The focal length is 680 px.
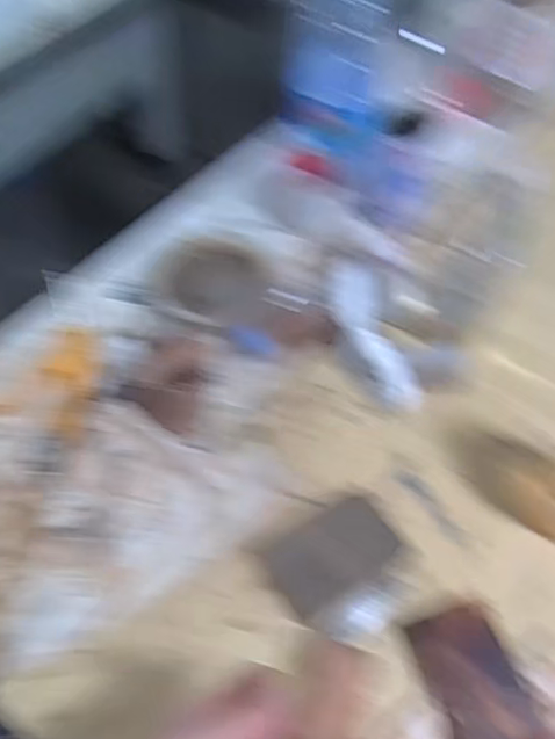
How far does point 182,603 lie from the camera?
0.52m

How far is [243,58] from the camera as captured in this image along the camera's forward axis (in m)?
2.20

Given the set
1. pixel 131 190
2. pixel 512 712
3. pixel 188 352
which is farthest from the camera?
pixel 131 190

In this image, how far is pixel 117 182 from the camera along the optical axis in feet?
7.12

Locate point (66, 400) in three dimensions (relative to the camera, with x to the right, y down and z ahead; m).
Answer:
(-0.198, 0.030, 0.640)

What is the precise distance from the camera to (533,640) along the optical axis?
0.51m

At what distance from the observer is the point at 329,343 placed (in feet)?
2.20

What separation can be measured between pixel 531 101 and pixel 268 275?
18.48 inches

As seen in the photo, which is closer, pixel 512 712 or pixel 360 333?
pixel 512 712

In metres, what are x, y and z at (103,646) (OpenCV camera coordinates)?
(-0.129, 0.206, 0.496)

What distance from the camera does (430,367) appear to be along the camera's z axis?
64.8cm

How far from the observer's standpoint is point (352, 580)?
53.4cm

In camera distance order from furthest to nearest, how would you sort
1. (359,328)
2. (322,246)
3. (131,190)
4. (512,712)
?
(131,190) > (322,246) > (359,328) > (512,712)

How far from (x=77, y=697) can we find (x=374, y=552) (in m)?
0.25

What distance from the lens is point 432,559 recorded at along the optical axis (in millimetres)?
544

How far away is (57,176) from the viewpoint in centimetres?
197.6

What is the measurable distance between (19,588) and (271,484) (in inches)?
8.66

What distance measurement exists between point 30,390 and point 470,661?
0.45 m

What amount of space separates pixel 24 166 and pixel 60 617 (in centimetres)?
159.5

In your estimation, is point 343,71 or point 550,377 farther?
point 343,71

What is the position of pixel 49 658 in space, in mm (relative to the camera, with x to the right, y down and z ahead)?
(-169, 214, 493)

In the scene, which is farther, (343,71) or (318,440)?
(343,71)

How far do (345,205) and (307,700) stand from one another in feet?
1.95
